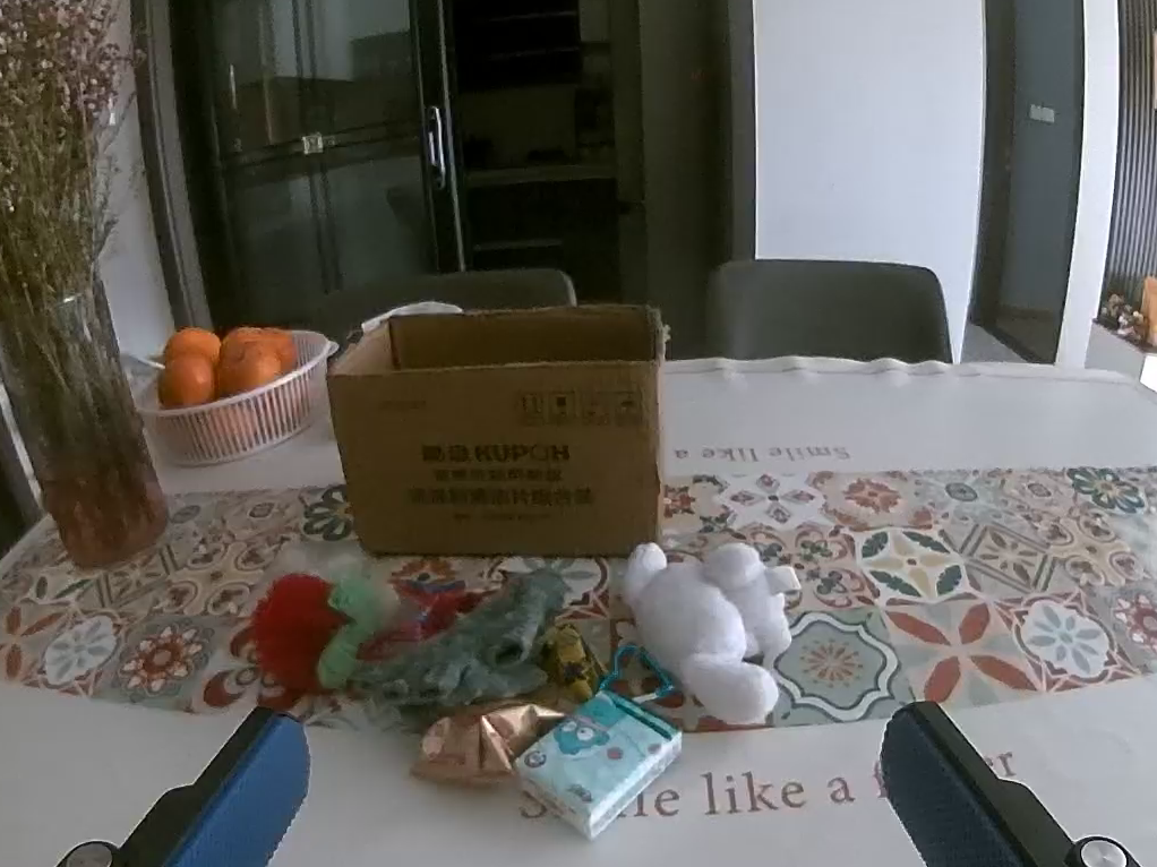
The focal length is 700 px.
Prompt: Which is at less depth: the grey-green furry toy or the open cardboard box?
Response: It looks like the grey-green furry toy is nearer.

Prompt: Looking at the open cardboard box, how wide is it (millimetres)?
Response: Probably around 229 mm.

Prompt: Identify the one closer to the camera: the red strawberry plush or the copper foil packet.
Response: The closer one is the copper foil packet.

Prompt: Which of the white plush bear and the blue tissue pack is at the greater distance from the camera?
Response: It's the white plush bear.

